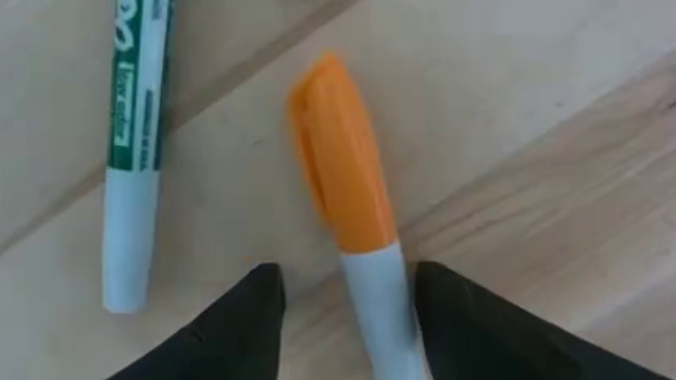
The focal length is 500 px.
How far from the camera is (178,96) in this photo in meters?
0.093

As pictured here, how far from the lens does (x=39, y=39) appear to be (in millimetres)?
89

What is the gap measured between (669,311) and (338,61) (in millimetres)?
87

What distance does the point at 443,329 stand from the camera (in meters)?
0.091

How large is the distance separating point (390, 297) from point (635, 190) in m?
0.054

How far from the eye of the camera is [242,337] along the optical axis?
70mm

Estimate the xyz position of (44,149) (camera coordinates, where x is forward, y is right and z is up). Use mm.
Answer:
(93, -57, 8)

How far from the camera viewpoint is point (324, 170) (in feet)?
0.305

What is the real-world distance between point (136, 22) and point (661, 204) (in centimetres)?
10.6

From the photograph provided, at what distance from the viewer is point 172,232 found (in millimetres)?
98

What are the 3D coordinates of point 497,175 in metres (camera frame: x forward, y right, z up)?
(0.102, 0.031, 0.003)

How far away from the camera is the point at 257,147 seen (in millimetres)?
97

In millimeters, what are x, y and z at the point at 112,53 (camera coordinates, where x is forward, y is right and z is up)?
(91, -42, 26)

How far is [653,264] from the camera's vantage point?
0.355ft

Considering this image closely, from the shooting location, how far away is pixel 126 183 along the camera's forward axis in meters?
0.087

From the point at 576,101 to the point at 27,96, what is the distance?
0.346ft
